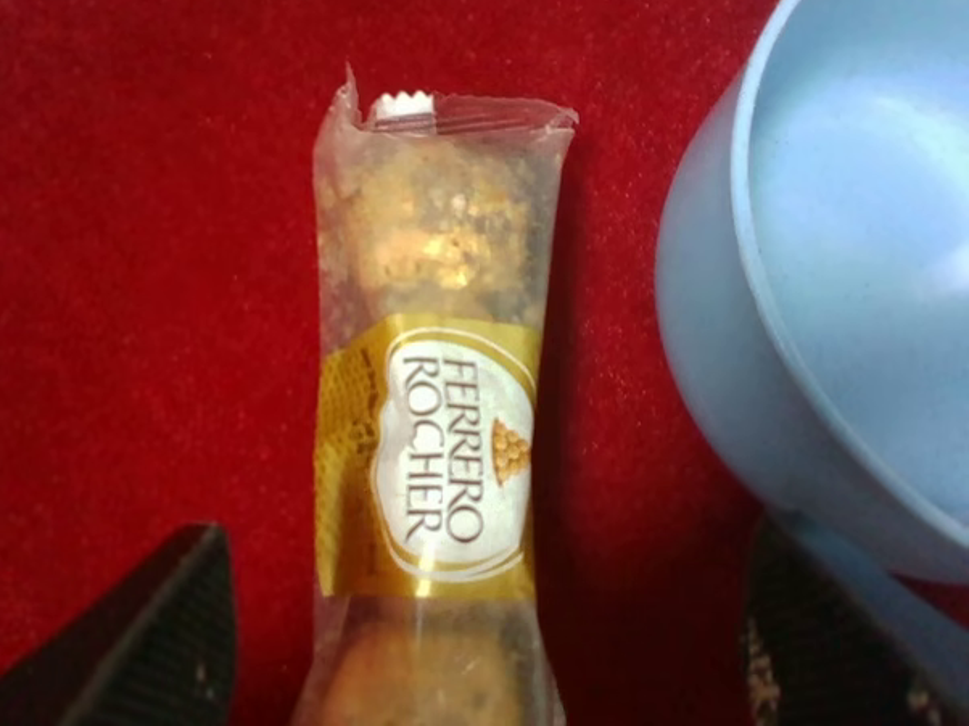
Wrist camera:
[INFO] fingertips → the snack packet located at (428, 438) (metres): 0.03
